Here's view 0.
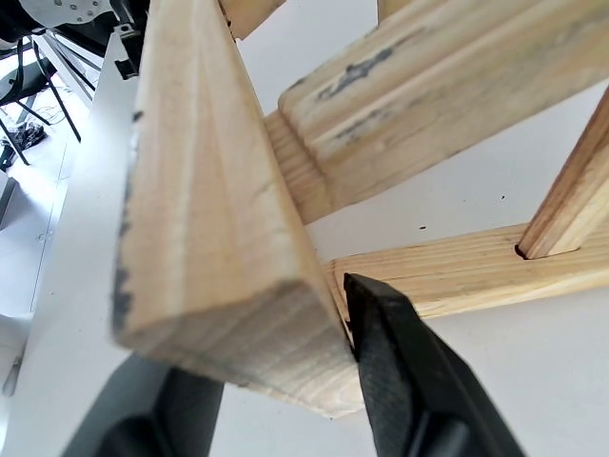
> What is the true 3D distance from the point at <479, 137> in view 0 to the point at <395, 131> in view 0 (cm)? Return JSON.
{"value_cm": 2.2}
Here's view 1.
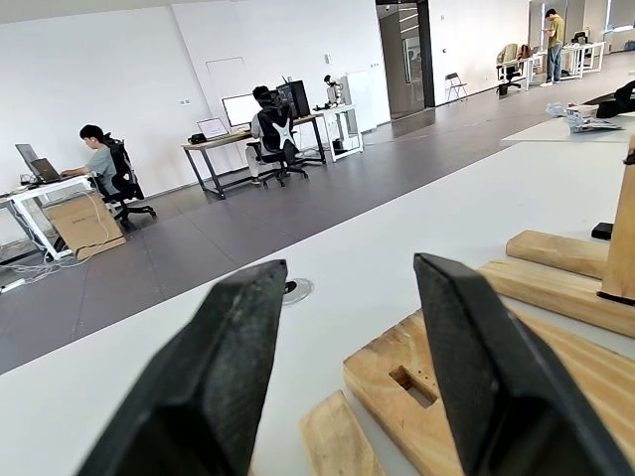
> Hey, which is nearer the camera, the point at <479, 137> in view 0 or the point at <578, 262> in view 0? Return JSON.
{"value": "point at <479, 137> in view 0"}
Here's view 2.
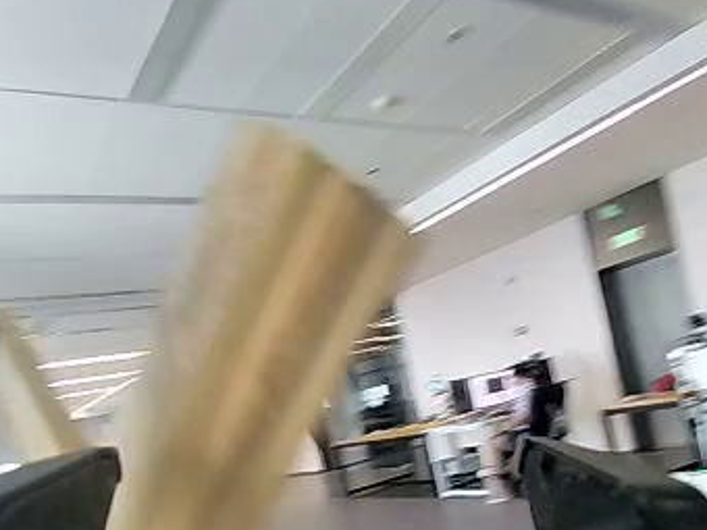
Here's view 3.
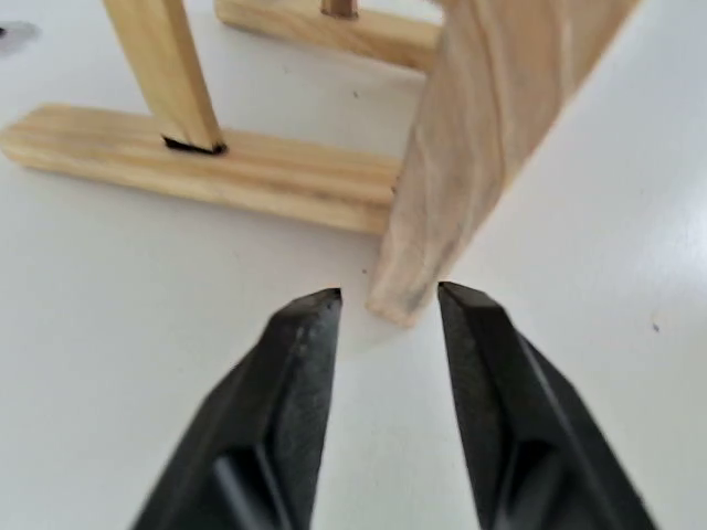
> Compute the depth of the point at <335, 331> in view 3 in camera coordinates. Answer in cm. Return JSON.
{"value_cm": 8.6}
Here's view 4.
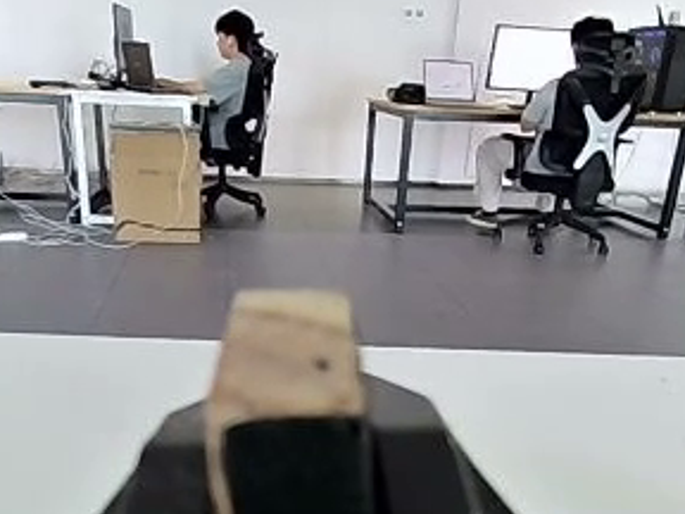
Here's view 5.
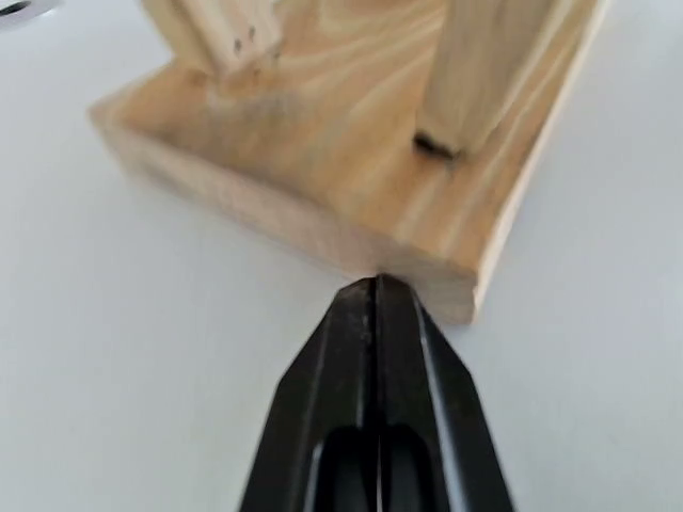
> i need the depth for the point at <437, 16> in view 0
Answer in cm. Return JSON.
{"value_cm": 6.0}
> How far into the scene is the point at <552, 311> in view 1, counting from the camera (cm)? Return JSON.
{"value_cm": 23.5}
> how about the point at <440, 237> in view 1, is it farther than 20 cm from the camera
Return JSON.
{"value": true}
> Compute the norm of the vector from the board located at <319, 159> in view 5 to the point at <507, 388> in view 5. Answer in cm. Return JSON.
{"value_cm": 8.1}
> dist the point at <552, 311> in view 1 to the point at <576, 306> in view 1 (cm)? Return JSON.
{"value_cm": 2.0}
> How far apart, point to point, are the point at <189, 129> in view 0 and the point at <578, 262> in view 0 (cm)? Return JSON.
{"value_cm": 16.2}
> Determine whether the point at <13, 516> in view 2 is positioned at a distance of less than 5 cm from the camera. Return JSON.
{"value": false}
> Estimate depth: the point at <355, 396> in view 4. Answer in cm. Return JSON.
{"value_cm": 6.5}
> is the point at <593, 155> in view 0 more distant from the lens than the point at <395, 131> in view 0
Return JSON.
{"value": true}
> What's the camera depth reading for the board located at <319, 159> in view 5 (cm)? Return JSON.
{"value_cm": 9.7}
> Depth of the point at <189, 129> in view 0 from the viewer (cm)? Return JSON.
{"value_cm": 6.7}
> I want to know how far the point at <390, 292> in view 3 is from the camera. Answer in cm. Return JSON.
{"value_cm": 13.6}
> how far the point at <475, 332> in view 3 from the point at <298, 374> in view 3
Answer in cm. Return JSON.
{"value_cm": 3.6}
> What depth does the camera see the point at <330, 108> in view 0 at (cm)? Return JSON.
{"value_cm": 6.4}
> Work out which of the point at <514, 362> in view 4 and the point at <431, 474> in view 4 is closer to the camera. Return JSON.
{"value": "point at <431, 474> in view 4"}
